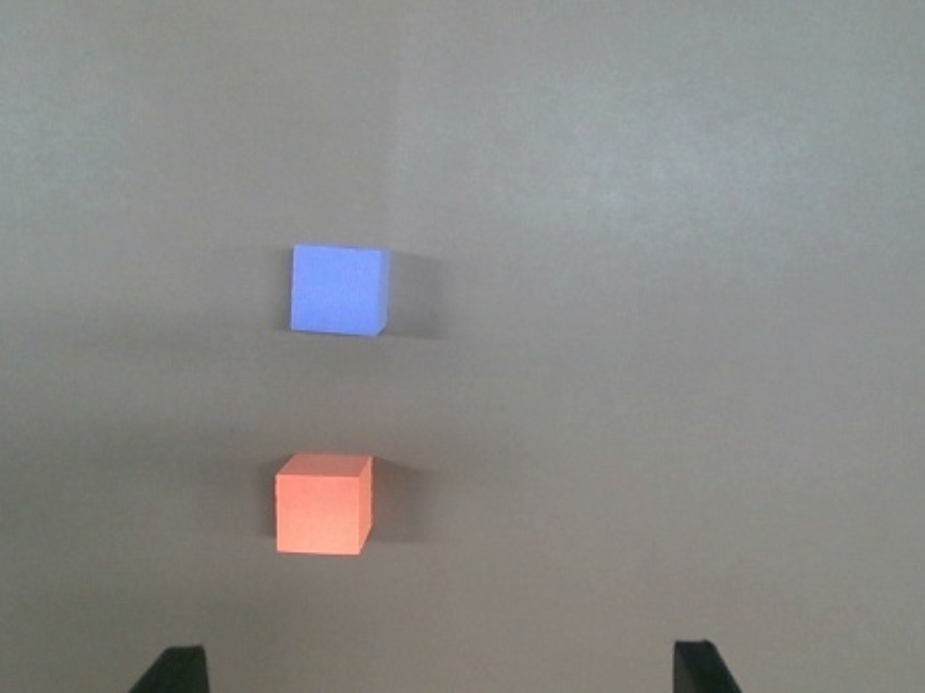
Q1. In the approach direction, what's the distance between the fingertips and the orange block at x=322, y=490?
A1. 41.3 cm

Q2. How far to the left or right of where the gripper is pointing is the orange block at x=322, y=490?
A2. left: 11.2 cm

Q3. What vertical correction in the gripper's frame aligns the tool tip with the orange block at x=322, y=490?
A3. down: 7.7 cm

